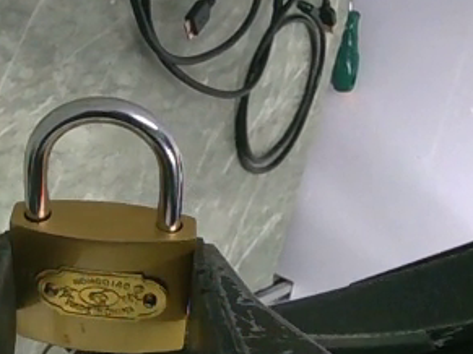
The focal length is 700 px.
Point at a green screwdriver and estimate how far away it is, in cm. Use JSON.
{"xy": [345, 54], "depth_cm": 73.6}
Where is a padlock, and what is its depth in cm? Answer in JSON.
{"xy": [104, 265], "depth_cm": 13.5}
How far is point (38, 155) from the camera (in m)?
0.127
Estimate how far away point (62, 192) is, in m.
0.416
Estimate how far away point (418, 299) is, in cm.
18.3
